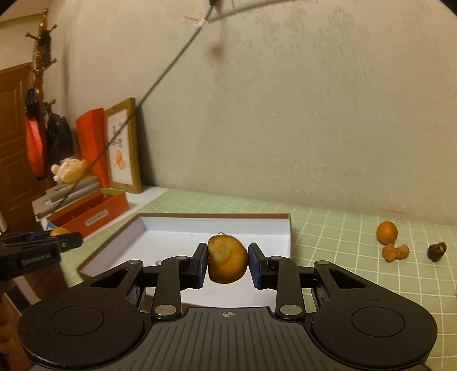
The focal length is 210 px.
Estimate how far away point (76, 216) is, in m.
0.58
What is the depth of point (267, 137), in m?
0.48
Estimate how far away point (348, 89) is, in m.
0.34
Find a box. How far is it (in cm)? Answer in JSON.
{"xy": [151, 239], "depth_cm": 43.2}
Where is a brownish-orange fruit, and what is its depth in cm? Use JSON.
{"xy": [227, 256], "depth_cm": 12.4}
